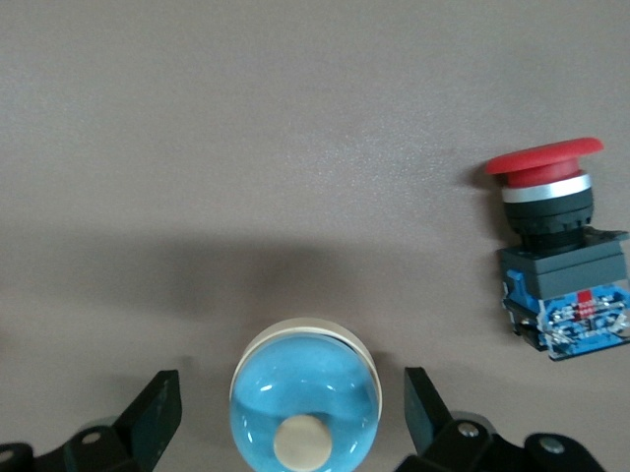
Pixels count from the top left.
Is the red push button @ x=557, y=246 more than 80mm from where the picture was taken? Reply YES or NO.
YES
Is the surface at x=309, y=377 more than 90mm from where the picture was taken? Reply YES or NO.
YES
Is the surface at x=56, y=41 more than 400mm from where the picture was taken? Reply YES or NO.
NO
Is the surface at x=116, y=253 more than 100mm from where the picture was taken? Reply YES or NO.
YES
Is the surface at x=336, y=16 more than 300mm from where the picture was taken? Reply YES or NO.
NO
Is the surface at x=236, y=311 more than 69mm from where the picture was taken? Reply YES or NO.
YES
